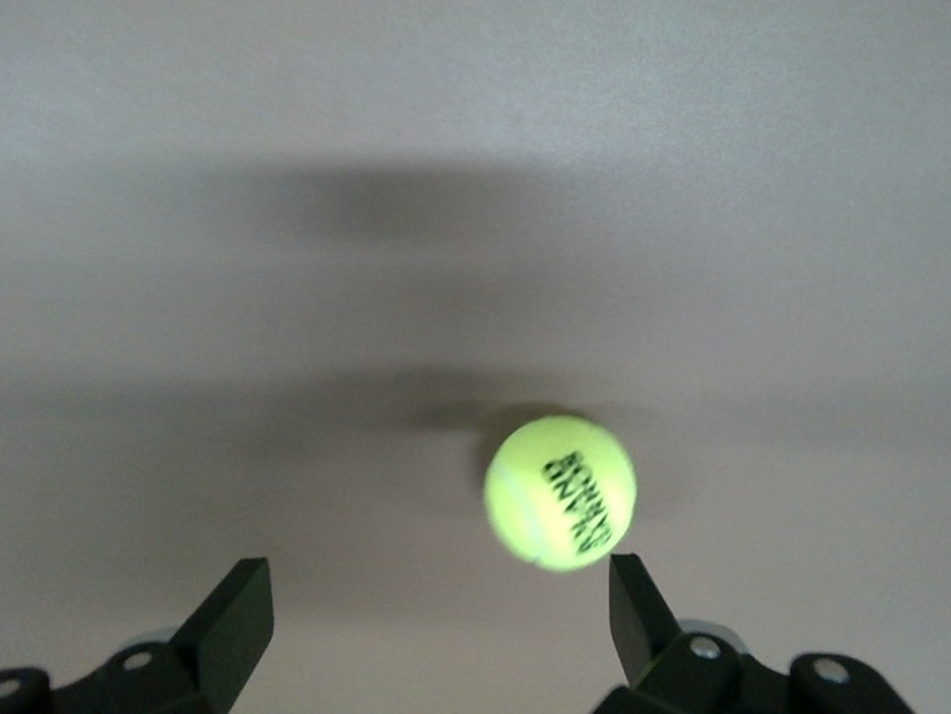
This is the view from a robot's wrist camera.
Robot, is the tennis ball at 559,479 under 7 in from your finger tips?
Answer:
yes
